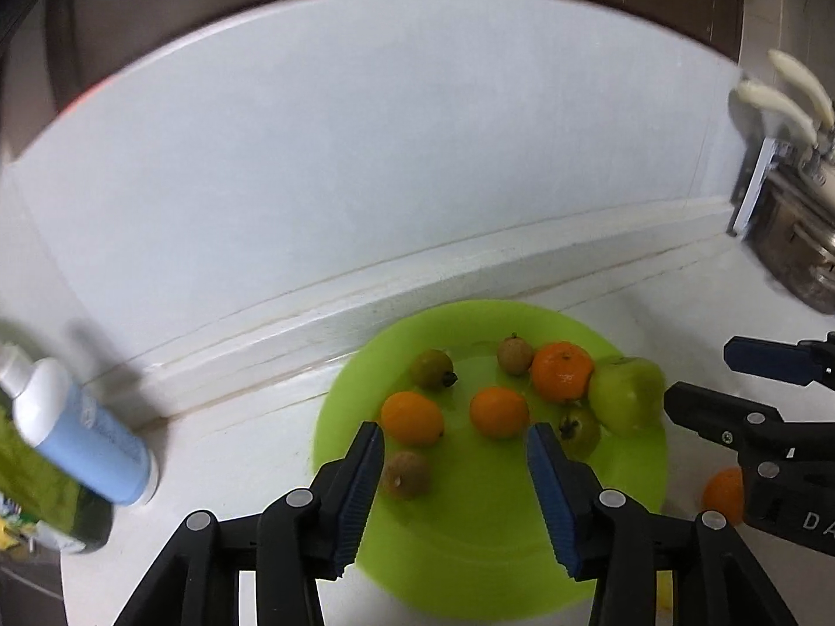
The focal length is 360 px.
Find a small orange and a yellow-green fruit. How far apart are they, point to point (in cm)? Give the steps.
Small orange: pixel (409, 418), depth: about 19.9 cm
Yellow-green fruit: pixel (431, 368), depth: about 22.8 cm
Offset across the image: about 2.9 cm
Depth offset = 22.8 - 19.9 = 2.9 cm
Distance = sqrt(offset across the image^2 + depth offset^2) = sqrt(2.9^2 + 2.9^2) = 4.1 cm
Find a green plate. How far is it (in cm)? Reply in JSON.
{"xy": [467, 550], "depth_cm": 17.0}
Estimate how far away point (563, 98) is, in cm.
20.3
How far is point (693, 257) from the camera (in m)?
0.35
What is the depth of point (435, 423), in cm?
20.4
